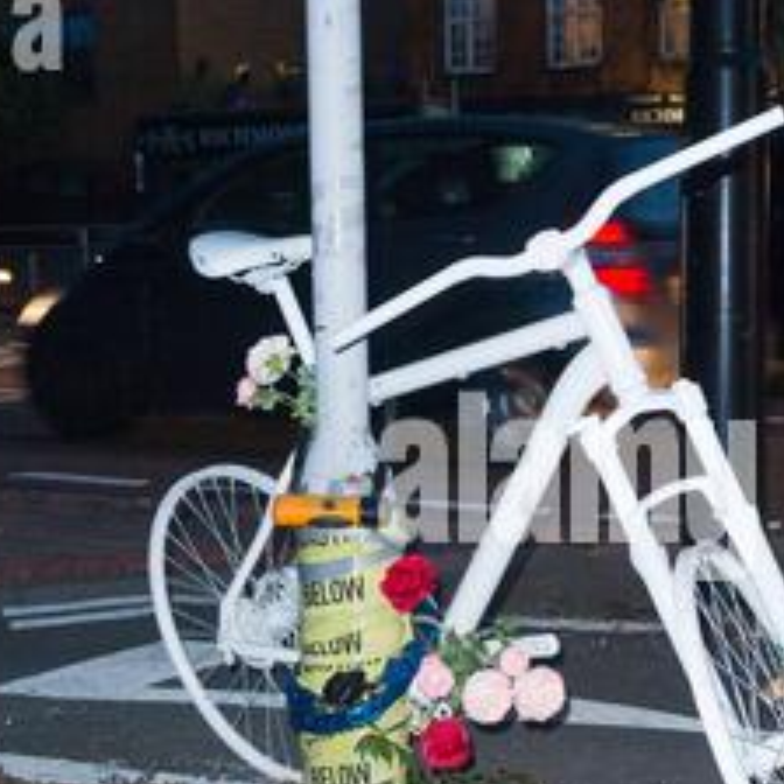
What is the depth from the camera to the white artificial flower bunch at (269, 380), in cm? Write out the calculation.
Edges: (260, 337), (306, 426)
True size across the view ≈ 23.8 cm
Size in the image = √((306 − 260)² + (426 − 337)²) = 100 px
Focal length ≈ 1870 px
Depth = focal length × true size / size in the image = 1870 × 23.8 / 100 = 445.1 cm
